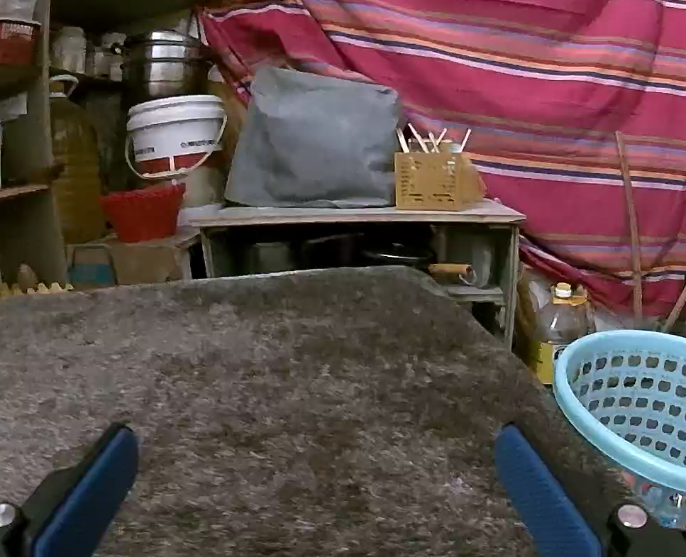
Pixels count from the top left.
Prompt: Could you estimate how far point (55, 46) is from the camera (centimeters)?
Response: 99.8

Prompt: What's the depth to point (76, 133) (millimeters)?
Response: 1007

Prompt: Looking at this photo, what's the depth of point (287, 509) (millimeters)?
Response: 220

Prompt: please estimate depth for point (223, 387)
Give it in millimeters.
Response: 362

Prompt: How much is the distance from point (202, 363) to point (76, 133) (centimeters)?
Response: 98.3

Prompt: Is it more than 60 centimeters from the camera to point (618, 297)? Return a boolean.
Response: true

